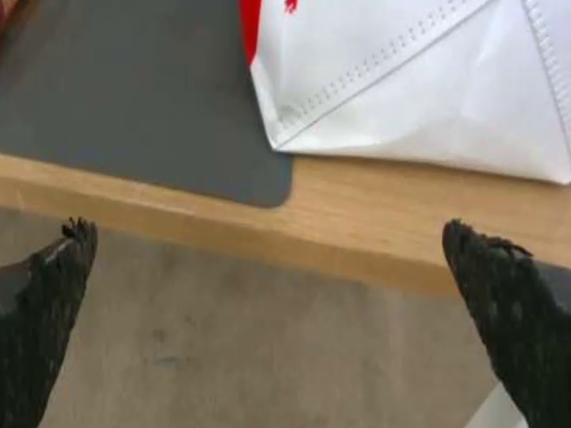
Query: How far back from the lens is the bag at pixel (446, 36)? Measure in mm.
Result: 230 mm
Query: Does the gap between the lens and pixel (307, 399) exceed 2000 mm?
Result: Nope
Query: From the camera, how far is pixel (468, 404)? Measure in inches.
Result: 44.0 in
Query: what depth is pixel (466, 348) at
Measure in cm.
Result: 120.4 cm
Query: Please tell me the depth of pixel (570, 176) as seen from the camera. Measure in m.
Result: 0.280 m
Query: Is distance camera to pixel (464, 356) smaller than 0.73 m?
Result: Nope
